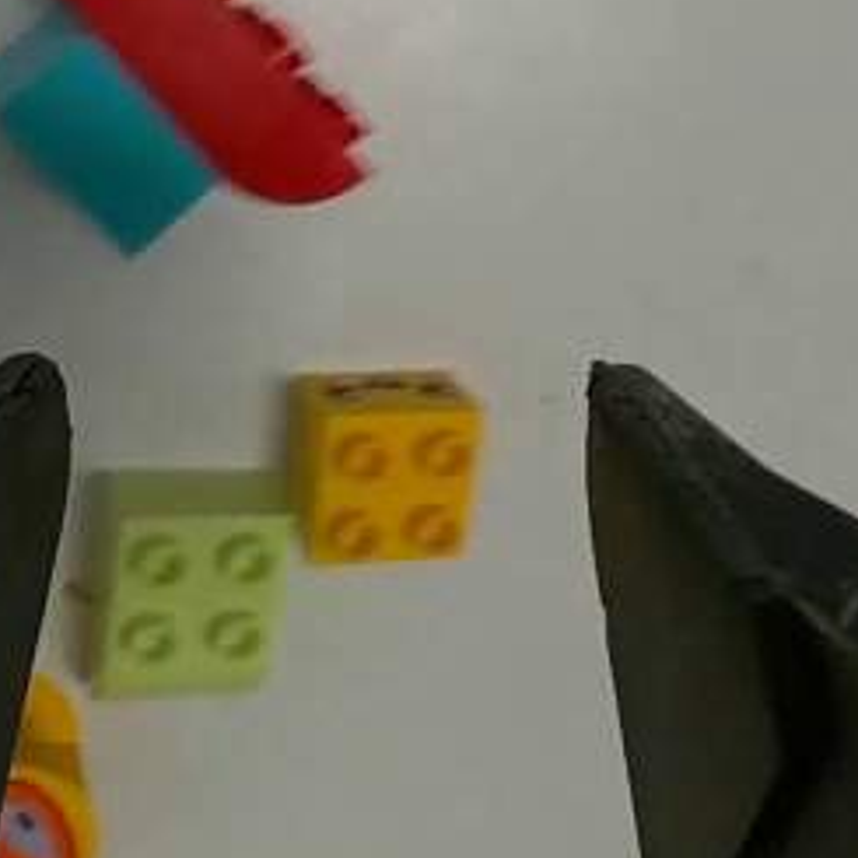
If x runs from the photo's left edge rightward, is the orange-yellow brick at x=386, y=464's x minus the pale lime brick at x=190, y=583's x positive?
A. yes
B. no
A
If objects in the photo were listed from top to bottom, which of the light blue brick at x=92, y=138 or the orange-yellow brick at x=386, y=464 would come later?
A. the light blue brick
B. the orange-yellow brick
B
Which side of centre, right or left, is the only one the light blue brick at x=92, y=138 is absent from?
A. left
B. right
B
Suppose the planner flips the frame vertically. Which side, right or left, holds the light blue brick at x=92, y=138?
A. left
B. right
A
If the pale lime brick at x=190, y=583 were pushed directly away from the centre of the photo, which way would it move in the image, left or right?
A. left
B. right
A
